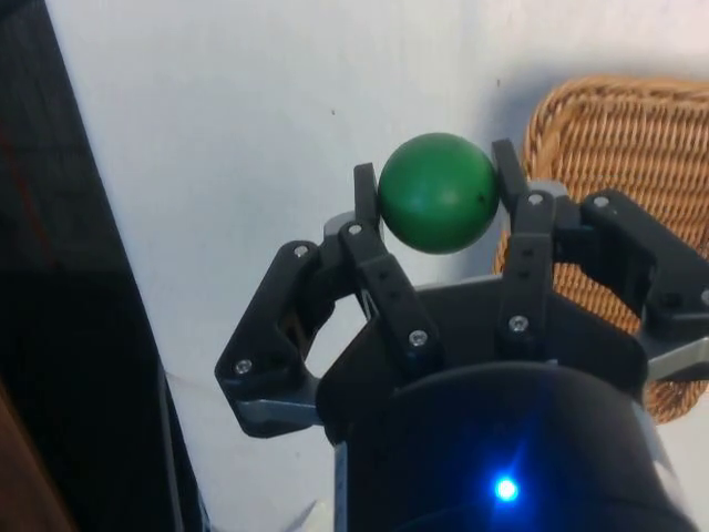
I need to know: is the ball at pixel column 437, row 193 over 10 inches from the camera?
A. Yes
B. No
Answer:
B. No
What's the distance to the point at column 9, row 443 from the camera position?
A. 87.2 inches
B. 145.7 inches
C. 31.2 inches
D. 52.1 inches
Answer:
C. 31.2 inches
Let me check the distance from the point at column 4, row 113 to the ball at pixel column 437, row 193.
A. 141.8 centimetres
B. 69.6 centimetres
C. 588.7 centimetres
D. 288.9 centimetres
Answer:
A. 141.8 centimetres
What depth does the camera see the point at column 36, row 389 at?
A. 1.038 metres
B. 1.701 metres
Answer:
B. 1.701 metres
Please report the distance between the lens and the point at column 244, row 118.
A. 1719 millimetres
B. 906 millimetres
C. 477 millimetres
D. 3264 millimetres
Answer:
C. 477 millimetres
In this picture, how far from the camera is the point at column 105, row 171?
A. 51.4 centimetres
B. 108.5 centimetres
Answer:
A. 51.4 centimetres
